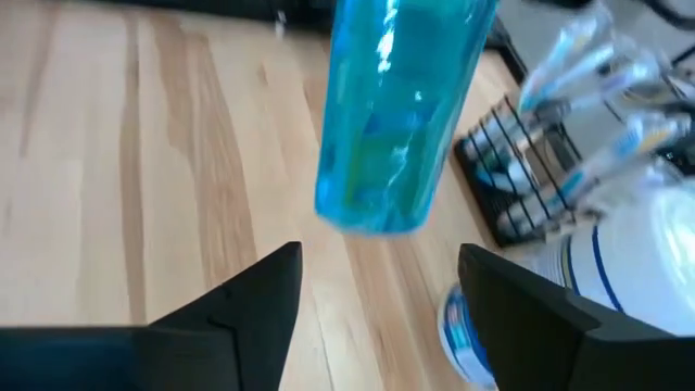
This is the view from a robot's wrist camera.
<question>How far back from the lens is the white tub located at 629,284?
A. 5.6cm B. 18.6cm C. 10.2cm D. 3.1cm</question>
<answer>B.</answer>
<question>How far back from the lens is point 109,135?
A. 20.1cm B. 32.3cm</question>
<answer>B.</answer>
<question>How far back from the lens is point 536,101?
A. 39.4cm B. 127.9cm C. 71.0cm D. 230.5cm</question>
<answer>A.</answer>
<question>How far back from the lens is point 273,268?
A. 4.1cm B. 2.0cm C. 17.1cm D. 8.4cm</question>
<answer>D.</answer>
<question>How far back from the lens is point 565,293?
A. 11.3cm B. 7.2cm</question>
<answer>B.</answer>
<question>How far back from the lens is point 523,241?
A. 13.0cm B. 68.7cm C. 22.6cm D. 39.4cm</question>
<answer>D.</answer>
